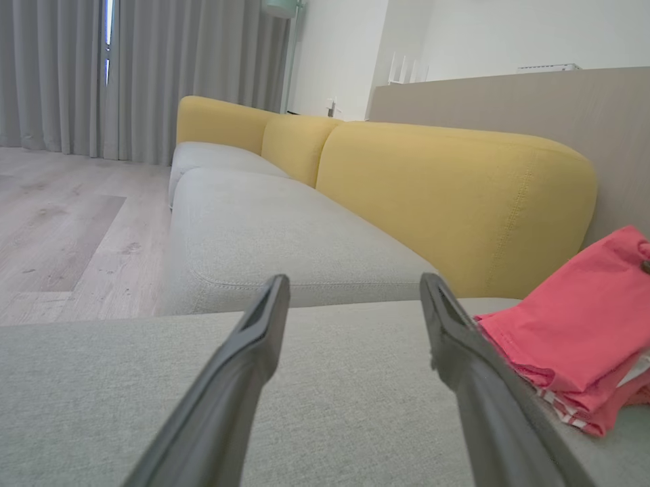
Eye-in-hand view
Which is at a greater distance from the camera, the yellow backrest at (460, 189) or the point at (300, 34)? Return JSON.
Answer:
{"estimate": "point at (300, 34)"}
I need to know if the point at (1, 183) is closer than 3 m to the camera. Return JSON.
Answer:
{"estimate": true}
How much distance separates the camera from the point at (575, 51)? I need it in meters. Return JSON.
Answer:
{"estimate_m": 1.066}
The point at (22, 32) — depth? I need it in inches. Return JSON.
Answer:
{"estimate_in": 103.1}
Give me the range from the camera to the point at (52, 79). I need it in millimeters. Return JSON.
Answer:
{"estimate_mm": 2798}
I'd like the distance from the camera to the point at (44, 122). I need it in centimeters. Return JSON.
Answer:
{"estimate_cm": 284.4}
